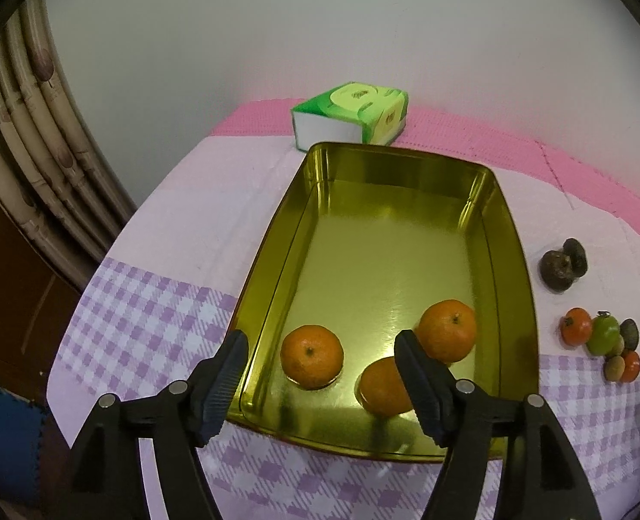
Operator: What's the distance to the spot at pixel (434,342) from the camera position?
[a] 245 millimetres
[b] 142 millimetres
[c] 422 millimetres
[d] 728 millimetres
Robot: b
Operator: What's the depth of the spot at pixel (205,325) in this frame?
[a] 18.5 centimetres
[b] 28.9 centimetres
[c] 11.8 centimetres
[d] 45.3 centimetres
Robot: a
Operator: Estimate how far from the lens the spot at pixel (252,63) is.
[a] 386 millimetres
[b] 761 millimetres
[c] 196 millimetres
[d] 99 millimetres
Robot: a
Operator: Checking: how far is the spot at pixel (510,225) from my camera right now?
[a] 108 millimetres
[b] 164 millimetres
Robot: b
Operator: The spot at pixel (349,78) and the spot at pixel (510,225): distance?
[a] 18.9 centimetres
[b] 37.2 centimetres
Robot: b
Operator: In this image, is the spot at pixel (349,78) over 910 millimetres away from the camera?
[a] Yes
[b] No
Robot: b
